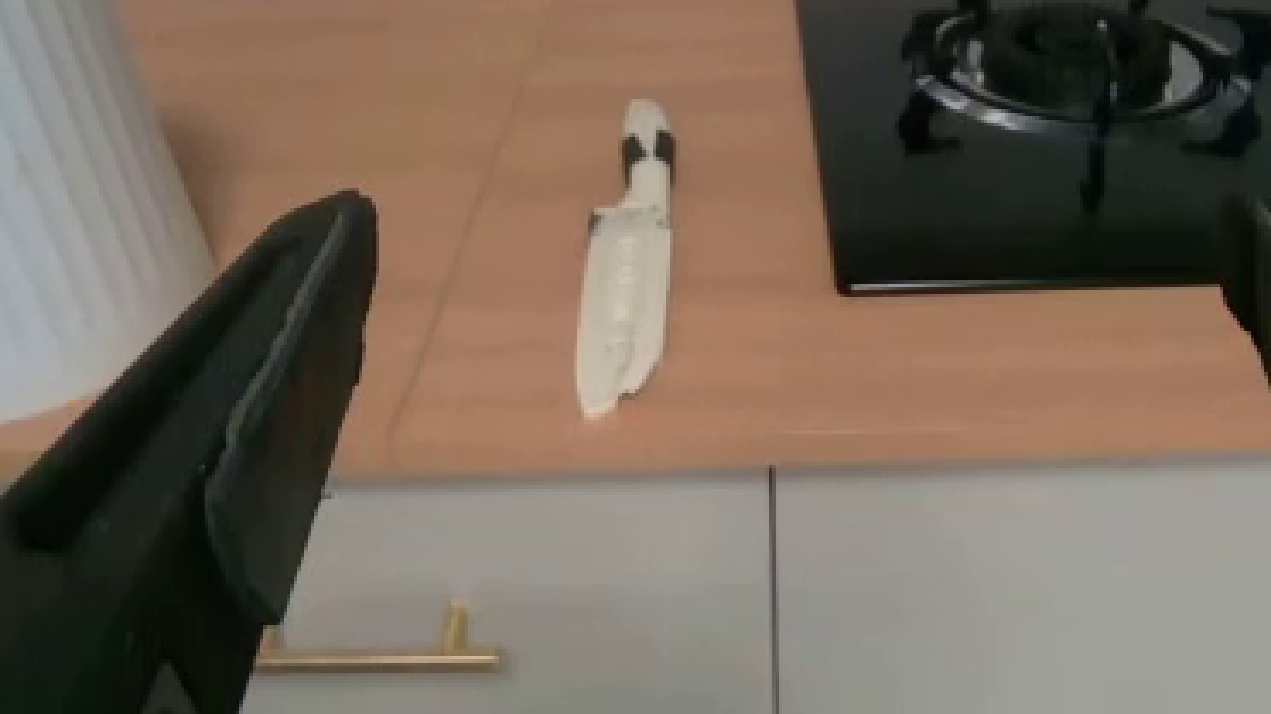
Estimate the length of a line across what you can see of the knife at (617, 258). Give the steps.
Physical size ≈ 3.9 cm
Edge pixels: (586, 256), (671, 264)
Size in the image = sqrt((671 - 586)^2 + (264 - 256)^2) = 85 px
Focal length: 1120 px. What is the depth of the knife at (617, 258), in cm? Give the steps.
Distance from the camera = focal length * physical size / size in the image = 1120 * 3.9 / 85 = 51.4 cm
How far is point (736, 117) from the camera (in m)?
0.641
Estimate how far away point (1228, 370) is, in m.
0.462
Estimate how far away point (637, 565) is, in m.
0.535
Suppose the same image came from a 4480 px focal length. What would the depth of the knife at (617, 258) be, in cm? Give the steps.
Distance from the camera = focal length * physical size / size in the image = 4480 * 3.9 / 85 = 205.6 cm
